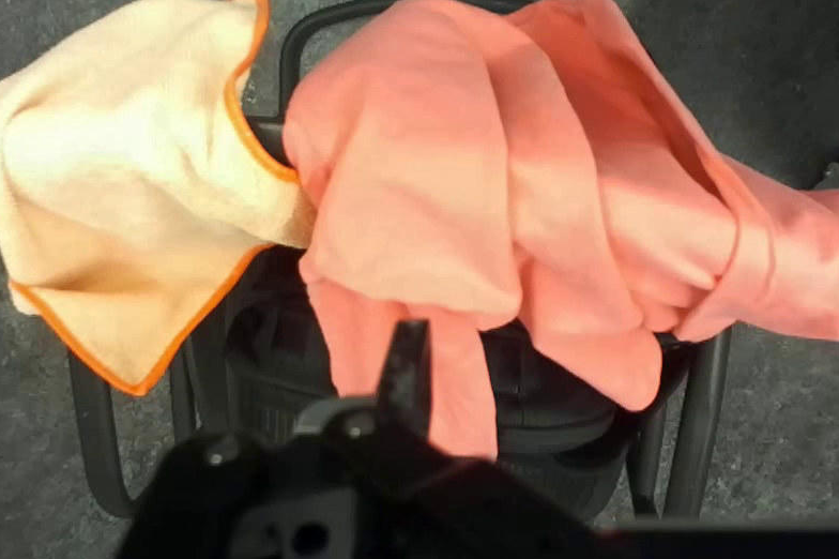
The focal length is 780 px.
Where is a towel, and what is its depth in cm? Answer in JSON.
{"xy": [528, 192], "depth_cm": 30.3}
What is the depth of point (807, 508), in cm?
148.2
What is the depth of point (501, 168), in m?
0.297
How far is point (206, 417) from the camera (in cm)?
91.2
